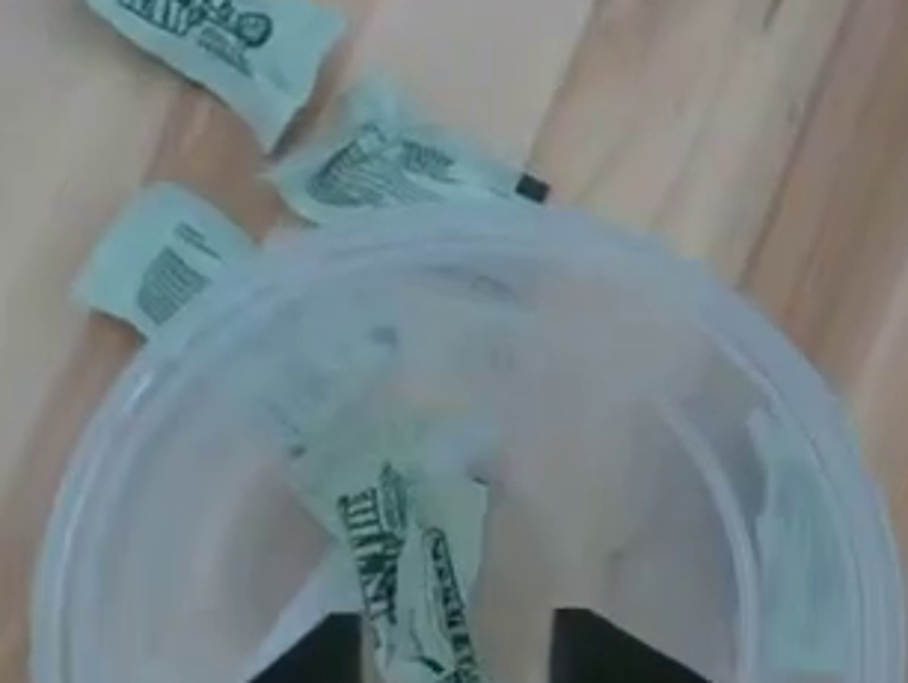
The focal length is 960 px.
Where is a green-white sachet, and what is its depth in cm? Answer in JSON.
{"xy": [173, 244], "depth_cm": 19.6}
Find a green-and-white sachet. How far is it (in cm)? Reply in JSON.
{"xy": [384, 161], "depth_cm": 20.0}
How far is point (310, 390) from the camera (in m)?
0.200
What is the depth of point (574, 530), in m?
0.205
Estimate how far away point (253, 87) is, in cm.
20.2
